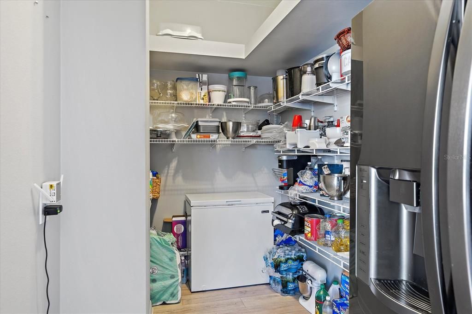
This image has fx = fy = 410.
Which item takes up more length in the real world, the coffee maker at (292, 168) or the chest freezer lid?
The chest freezer lid
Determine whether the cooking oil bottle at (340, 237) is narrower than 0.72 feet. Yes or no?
Yes
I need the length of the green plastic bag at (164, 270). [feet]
2.0 feet
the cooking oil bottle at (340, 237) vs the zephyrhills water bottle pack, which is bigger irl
The zephyrhills water bottle pack
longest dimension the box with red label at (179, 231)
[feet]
1.1 feet
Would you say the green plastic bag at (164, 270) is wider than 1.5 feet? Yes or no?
No
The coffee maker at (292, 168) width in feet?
0.7 feet
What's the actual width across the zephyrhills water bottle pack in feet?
1.1 feet
